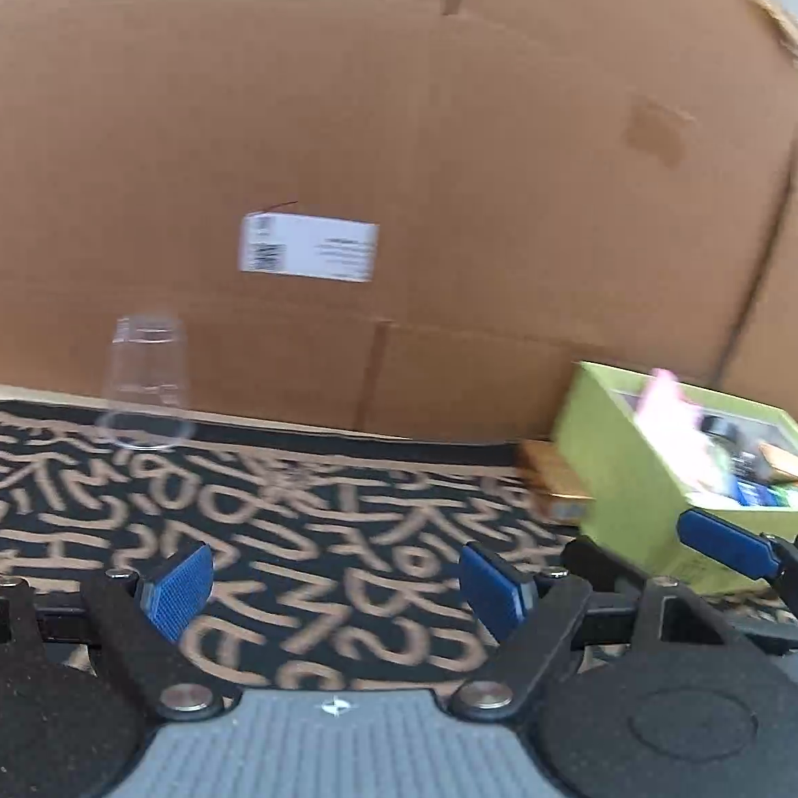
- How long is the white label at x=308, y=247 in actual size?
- 8.6 centimetres
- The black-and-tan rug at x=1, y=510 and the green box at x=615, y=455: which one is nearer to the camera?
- the black-and-tan rug
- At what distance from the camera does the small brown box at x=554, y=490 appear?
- 31.8 centimetres
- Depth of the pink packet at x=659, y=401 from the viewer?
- 33.0 centimetres
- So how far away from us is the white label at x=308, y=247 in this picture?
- 30.7 centimetres
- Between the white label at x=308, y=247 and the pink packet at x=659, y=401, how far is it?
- 28.2 centimetres
